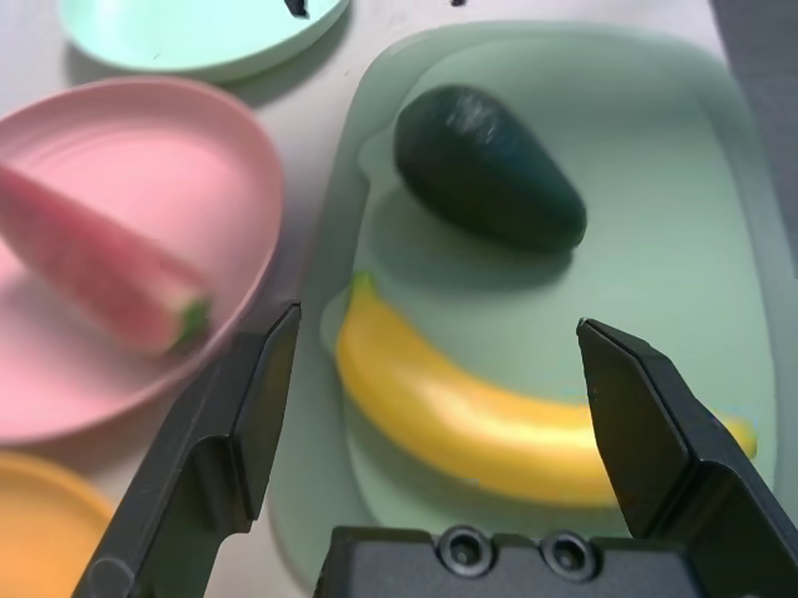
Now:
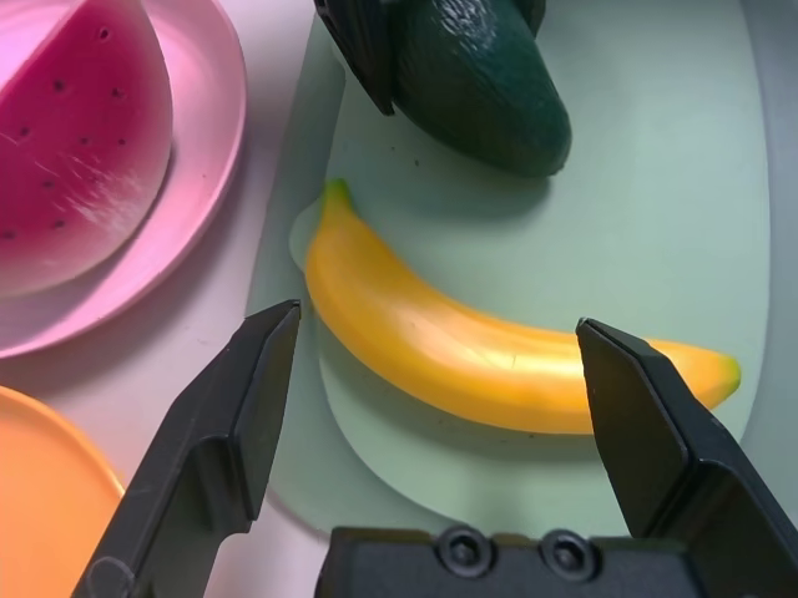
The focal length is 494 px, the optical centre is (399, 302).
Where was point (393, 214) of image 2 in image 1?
[415, 300]
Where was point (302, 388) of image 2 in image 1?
[331, 464]
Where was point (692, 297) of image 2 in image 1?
[700, 369]
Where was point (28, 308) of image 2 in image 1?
[78, 390]
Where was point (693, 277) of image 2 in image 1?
[699, 350]
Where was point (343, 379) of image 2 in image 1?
[371, 454]
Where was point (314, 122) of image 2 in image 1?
[343, 222]
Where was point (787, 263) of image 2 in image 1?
[786, 336]
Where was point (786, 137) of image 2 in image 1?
[767, 224]
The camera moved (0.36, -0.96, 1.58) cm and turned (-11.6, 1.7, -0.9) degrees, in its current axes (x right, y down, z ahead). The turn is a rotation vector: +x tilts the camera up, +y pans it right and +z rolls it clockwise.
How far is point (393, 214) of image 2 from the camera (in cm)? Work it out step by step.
In image 1: (415, 300)
Lens distortion: small
With the camera's turn undone = (415, 300) rotated by (11.6, -1.7, 0.9) degrees = (401, 199)
Parallax in y = 199 - 214 = -15 px
Pixels from centre = 199 - 302 = -103 px
Depth = (focal length * move down - pixels from centre * move ahead) / parallax = (494 * (-0.96) - (-103) * 1.58) / (-15) = (-474.24 - (-162.74)) / (-15) = -311.5 / (-15) = 20.8 cm
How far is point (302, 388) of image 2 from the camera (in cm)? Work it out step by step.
In image 1: (331, 464)
Lens distortion: small
With the camera's turn undone = (331, 464) rotated by (11.6, -1.7, 0.9) degrees = (318, 358)
Parallax in y = 358 - 388 = -30 px
Pixels from centre = 358 - 302 = 56 px
Depth = (focal length * move down - pixels from centre * move ahead) / parallax = (494 * (-0.96) - 56 * 1.58) / (-30) = (-474.24 - 88.48) / (-30) = -562.72 / (-30) = 18.8 cm
